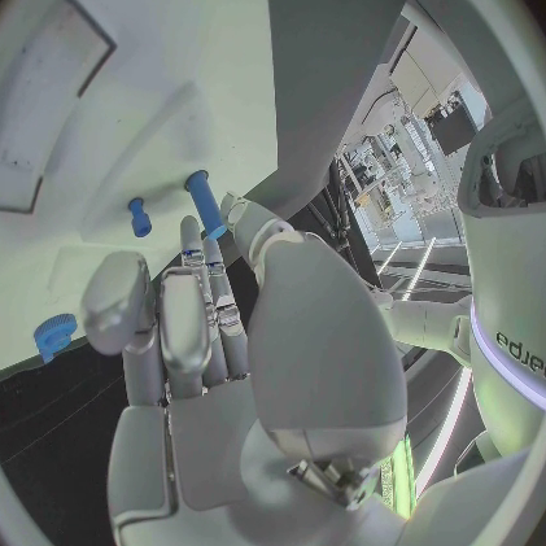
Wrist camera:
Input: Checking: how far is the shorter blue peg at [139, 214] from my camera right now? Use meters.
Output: Approx. 0.094 m.
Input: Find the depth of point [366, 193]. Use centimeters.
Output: Approx. 281.1 cm.
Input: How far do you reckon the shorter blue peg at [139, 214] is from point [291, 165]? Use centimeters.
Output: Approx. 21.9 cm.
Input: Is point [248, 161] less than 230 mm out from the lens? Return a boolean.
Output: True
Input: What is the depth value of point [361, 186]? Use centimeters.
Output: Approx. 290.9 cm.
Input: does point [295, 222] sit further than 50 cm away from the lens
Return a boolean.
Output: True
